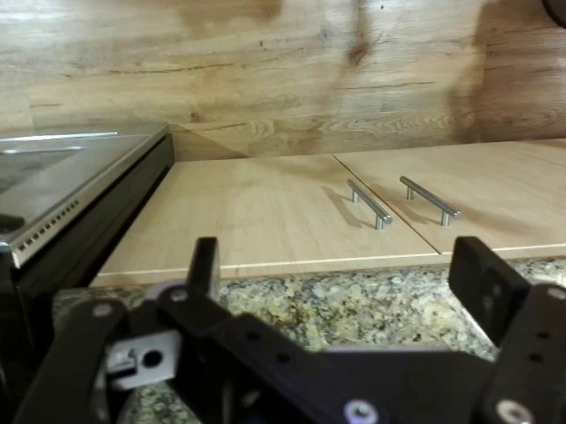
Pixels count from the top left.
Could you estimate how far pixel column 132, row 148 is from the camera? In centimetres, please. Pixel column 132, row 148 sits about 74.9 cm away.
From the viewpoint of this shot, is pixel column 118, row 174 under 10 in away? No.
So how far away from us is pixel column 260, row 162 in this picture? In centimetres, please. 108.3 cm, roughly.
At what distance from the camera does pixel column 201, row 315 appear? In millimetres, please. The depth is 106 mm.
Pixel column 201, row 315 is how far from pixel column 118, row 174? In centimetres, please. Looks like 56.4 cm.
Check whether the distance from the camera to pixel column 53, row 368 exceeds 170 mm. No.
